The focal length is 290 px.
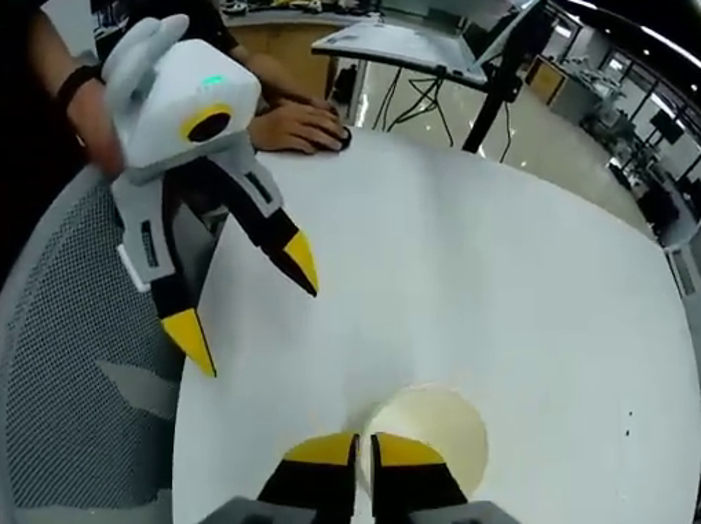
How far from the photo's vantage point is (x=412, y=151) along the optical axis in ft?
1.49

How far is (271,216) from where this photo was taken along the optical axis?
19.7cm

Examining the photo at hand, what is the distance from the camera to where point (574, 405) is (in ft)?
0.84

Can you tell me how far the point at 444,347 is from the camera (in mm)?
279

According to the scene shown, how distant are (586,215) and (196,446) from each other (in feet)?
2.53

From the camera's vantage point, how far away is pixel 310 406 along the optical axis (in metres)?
0.23

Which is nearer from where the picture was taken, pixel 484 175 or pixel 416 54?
pixel 416 54

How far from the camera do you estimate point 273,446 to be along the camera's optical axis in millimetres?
207

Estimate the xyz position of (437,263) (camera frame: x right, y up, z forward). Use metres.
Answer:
(0.103, -0.001, 0.335)

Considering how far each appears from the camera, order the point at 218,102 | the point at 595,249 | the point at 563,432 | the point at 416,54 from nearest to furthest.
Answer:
the point at 218,102 < the point at 563,432 < the point at 416,54 < the point at 595,249

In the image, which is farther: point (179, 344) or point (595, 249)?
point (595, 249)

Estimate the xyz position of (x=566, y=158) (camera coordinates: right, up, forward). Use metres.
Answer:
(2.156, 1.121, 2.195)

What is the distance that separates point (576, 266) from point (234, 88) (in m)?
0.52

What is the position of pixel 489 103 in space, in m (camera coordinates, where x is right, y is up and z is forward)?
(0.281, 0.338, 0.486)

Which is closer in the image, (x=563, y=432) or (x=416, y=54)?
(x=563, y=432)

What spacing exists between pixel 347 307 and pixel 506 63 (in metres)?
0.55

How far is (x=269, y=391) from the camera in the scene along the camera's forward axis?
0.23 meters

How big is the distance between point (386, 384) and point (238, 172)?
8.63 inches

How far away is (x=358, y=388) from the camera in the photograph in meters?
0.25

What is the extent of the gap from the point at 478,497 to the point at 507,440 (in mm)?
69

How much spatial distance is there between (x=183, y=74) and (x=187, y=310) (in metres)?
0.13

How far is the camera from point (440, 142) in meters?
1.81

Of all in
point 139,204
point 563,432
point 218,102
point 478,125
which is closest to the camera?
point 218,102
